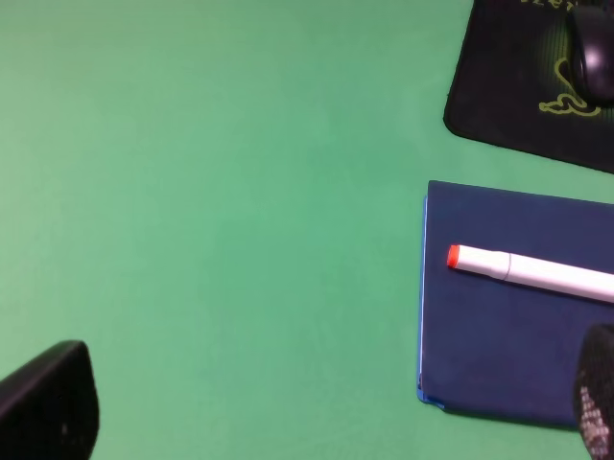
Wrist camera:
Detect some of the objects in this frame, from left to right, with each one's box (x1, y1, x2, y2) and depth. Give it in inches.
- dark blue notebook: [418, 181, 614, 426]; 14.3 in
- black mouse pad: [444, 0, 614, 172]; 19.3 in
- white marker pen: [447, 245, 614, 303]; 14.8 in
- black computer mouse: [567, 6, 614, 106]; 19.2 in

